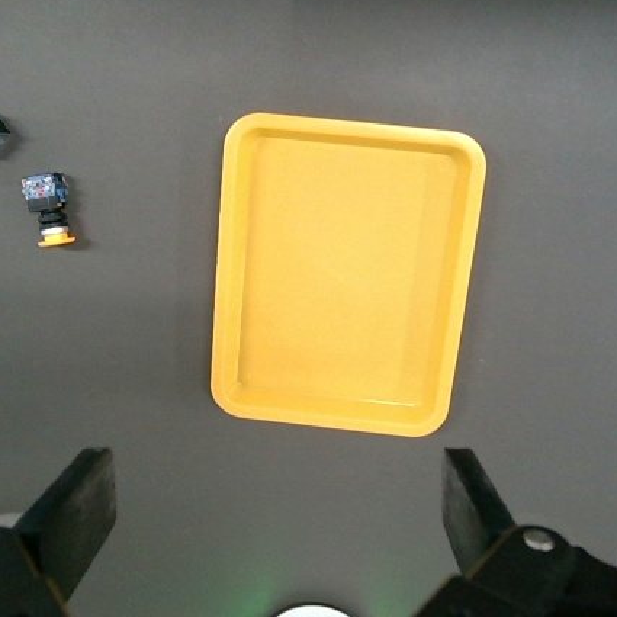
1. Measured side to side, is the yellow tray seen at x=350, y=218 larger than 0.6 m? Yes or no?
No.
